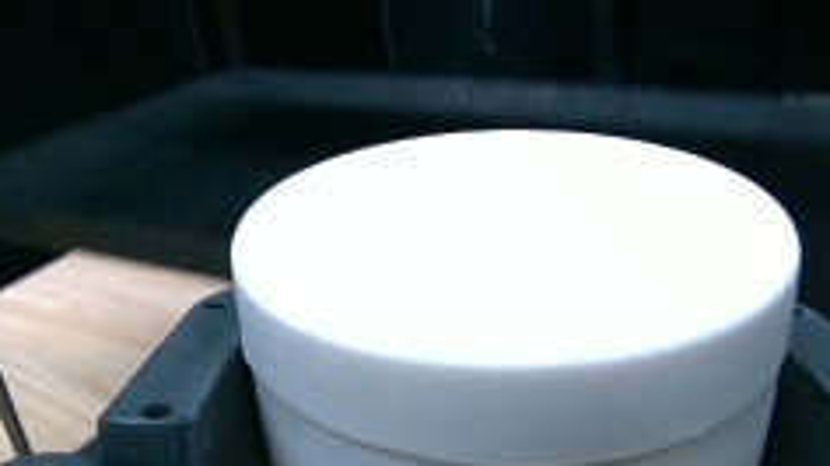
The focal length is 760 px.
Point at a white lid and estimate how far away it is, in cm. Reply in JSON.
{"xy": [530, 278], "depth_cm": 7.1}
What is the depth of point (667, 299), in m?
0.066
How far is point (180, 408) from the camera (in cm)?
7.1
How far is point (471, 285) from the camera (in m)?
0.070
